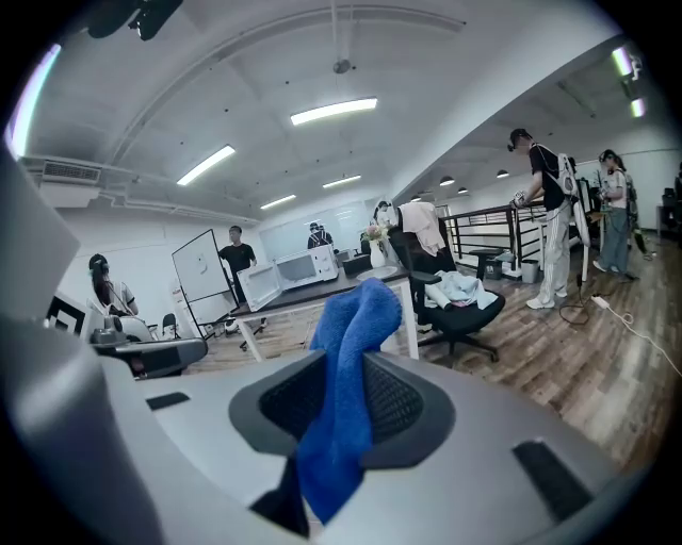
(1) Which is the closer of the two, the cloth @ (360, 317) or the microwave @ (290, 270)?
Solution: The cloth
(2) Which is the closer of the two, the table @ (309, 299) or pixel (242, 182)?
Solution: The table @ (309, 299)
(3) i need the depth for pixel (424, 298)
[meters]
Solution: 0.90 meters
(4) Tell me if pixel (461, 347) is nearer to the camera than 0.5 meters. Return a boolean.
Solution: False
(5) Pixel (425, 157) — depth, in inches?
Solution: 116 inches
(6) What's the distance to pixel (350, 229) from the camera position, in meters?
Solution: 5.89 meters
